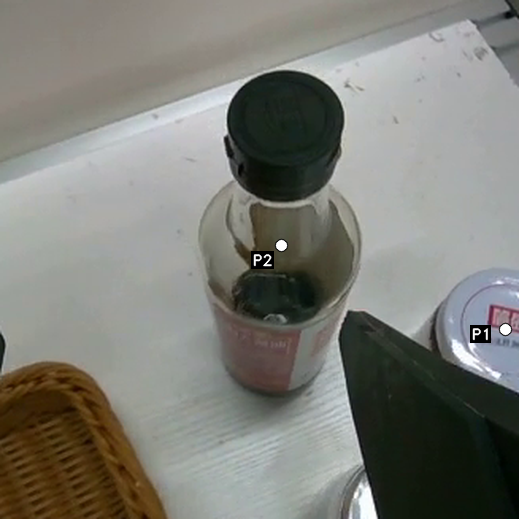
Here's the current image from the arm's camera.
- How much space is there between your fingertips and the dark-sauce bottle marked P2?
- 7.1 cm
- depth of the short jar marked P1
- 28.8 cm
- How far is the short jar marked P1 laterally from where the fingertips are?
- right 15.2 cm
